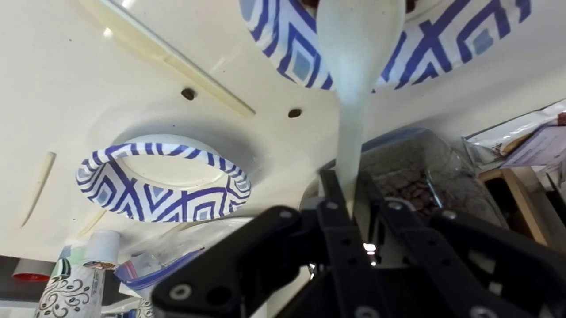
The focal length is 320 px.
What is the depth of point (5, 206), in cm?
39.0
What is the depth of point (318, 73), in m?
0.19
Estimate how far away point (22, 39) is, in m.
0.20
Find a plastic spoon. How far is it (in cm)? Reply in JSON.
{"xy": [358, 23], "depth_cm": 14.9}
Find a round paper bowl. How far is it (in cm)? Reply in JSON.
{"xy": [148, 202], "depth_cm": 34.9}
